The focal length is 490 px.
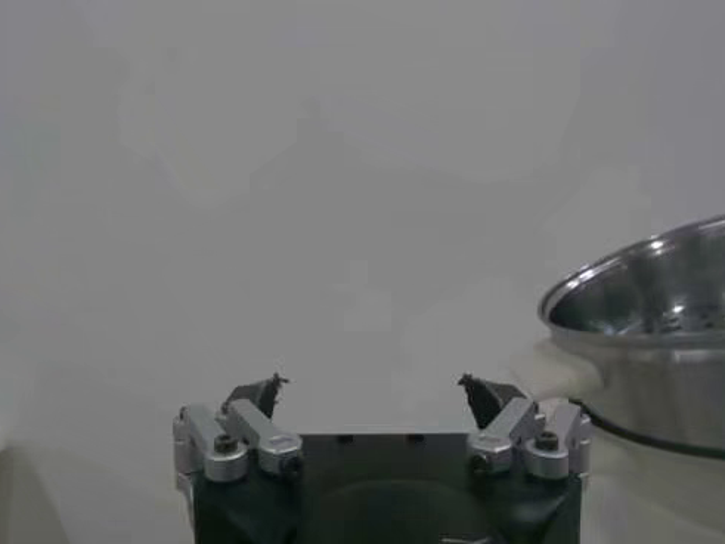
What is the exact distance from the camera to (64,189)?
1.811 feet

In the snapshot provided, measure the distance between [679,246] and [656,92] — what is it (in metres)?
0.245

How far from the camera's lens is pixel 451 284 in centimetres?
58.3

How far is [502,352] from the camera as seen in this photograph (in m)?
0.594

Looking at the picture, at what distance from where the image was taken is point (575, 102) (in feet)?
1.885

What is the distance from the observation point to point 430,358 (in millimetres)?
591

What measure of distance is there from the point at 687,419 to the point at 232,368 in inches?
18.06

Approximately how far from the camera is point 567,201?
58.4cm

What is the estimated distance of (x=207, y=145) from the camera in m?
0.553

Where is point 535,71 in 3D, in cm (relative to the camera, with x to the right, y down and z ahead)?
(20.0, -23.2, 56.9)

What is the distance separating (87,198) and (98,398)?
24.1 centimetres

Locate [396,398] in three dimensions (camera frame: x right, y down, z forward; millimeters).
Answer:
(41, 154, 593)

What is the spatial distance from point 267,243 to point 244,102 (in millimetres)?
162

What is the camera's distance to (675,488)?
293 millimetres
